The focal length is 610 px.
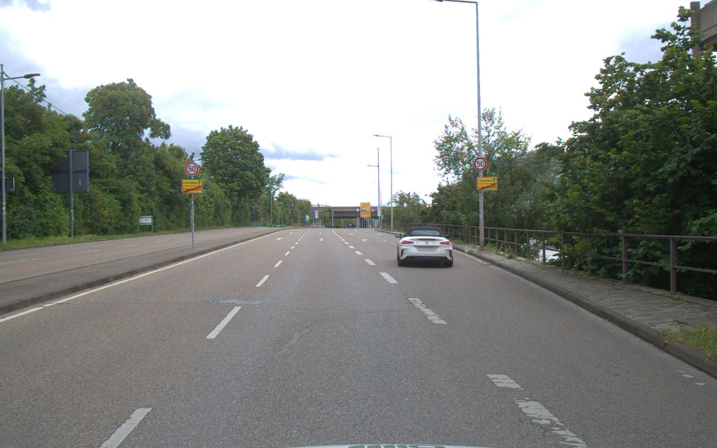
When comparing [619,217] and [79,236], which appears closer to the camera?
[619,217]

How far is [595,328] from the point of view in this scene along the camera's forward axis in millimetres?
8885

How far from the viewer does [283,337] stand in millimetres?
8005

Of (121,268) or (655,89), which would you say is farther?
(121,268)

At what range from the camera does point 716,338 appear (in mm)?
6567

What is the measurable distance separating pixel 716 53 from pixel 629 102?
3162 millimetres

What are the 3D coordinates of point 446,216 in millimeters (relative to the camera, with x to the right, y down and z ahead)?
(7663, -617, 52652)

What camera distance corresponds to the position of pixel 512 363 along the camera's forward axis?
660cm

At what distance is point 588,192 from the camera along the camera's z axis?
16.5m

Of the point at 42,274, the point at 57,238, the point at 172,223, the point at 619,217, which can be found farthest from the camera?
the point at 172,223

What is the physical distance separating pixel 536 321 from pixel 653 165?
16.4ft

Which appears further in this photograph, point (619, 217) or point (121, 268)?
point (121, 268)

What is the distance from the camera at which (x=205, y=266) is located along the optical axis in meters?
19.3

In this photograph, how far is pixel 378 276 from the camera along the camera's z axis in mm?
16667

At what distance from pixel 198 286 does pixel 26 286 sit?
334cm

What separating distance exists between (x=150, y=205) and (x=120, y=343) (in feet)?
157

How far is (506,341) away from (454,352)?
103 centimetres

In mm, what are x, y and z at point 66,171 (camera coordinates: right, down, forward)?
(-17461, -2988, 36384)

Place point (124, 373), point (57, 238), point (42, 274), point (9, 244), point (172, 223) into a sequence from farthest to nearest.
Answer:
point (172, 223)
point (57, 238)
point (9, 244)
point (42, 274)
point (124, 373)

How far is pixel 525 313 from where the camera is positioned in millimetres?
10251

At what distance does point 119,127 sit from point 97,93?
4.35m

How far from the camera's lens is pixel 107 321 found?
900 centimetres

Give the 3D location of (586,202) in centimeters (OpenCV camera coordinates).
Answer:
(526, -48, 1390)
